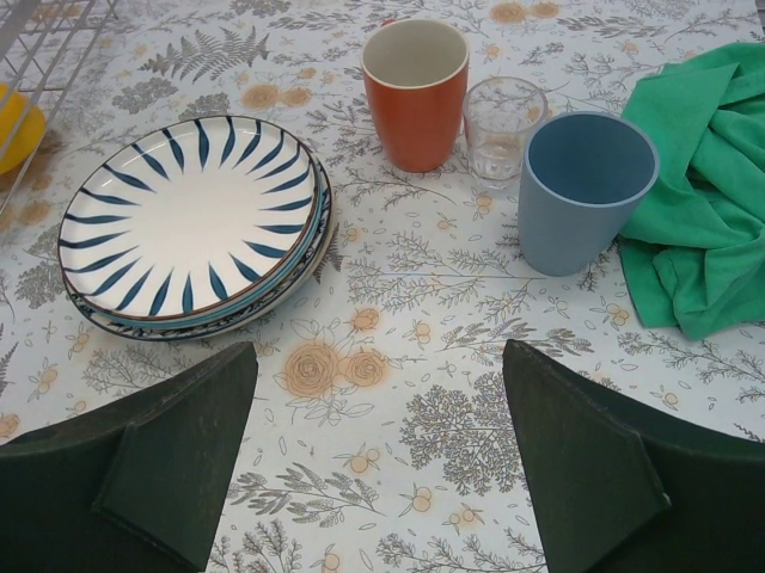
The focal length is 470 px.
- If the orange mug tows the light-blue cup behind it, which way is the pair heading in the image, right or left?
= left
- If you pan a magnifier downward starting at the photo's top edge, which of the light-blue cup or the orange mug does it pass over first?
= the orange mug
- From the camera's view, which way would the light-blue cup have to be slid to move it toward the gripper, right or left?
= left
